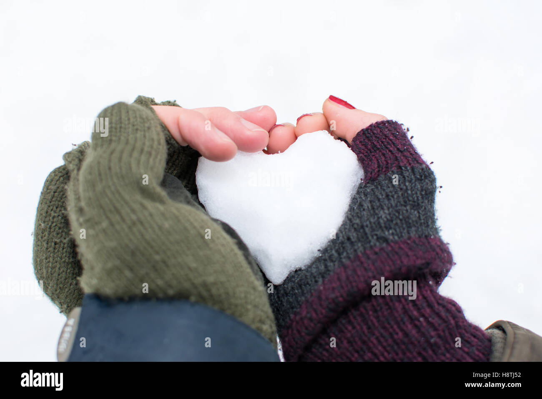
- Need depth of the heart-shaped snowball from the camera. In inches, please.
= 10.9
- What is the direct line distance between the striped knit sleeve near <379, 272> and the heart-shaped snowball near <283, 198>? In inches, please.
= 2.7
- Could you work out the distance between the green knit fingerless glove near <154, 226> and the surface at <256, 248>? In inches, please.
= 2.9
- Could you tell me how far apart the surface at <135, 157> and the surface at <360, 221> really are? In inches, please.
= 5.0
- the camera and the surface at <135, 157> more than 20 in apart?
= no
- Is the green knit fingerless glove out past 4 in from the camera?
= yes
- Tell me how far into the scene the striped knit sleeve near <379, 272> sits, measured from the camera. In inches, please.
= 9.7
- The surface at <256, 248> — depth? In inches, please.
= 10.9
